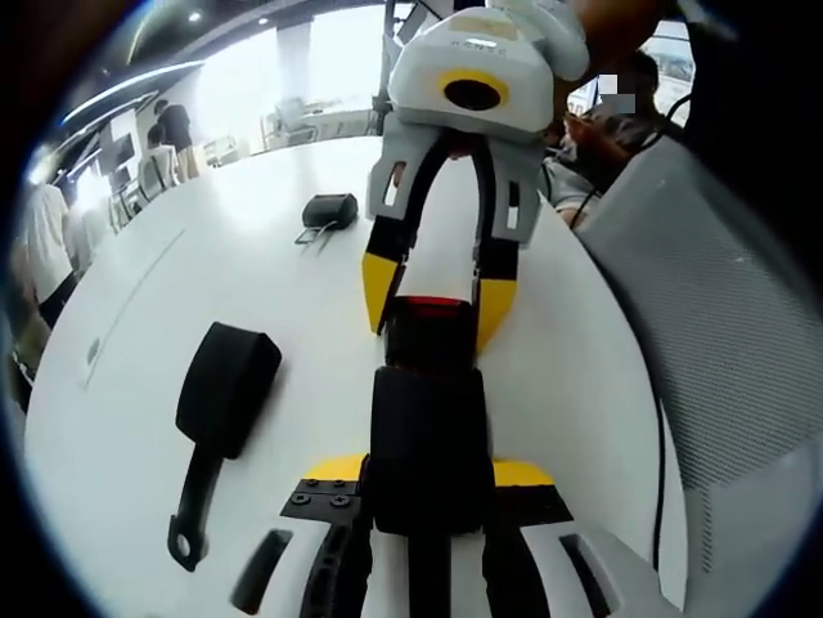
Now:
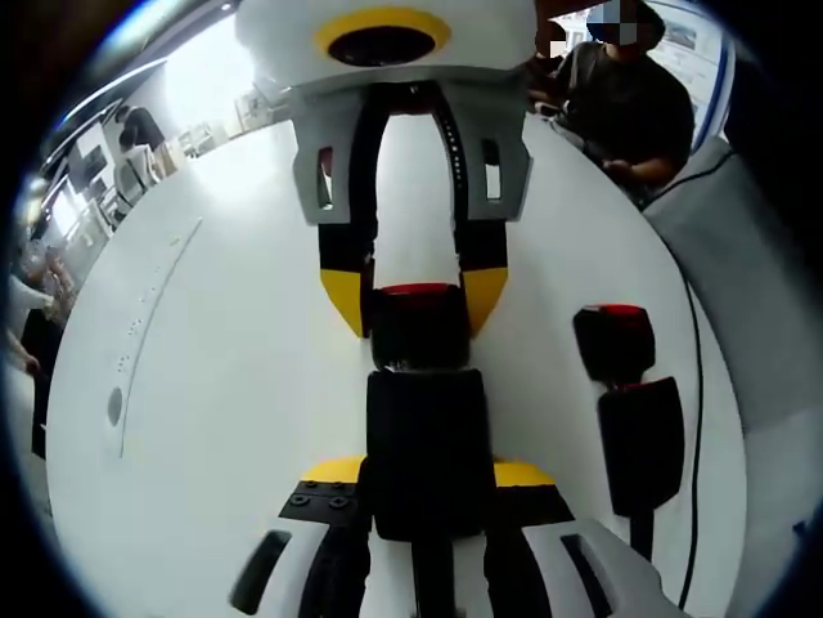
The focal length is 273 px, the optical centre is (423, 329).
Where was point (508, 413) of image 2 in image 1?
[298, 375]
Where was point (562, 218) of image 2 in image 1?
[451, 230]
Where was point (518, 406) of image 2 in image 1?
[309, 372]
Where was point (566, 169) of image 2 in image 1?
hidden
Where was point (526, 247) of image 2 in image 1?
hidden
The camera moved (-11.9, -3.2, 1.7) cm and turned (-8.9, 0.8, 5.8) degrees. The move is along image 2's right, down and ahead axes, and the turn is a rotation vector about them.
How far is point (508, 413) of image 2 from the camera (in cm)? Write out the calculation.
Same point in image 1: (298, 375)
Lens distortion: too large to triangulate
Depth by eye: about 13.3 cm
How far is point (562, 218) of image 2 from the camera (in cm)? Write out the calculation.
Same point in image 1: (451, 230)
Lens distortion: too large to triangulate
Depth by eye: about 21.9 cm
